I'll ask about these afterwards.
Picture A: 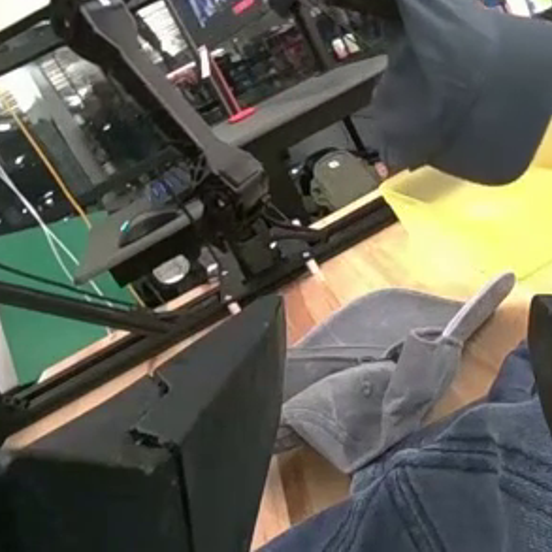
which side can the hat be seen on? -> Right
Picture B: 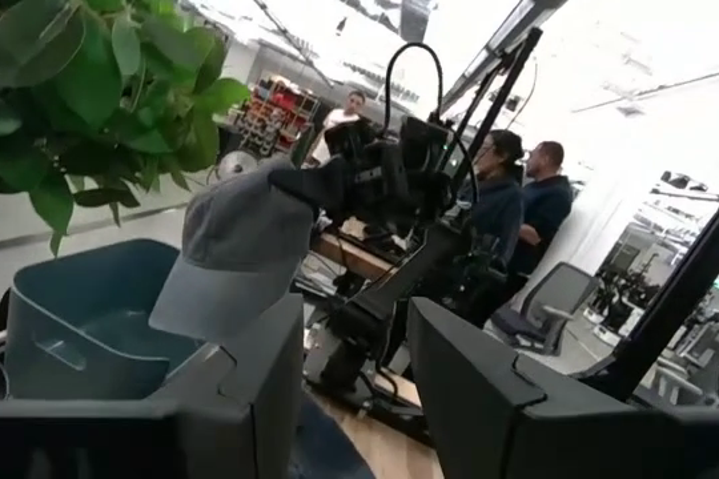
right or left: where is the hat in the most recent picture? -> Left
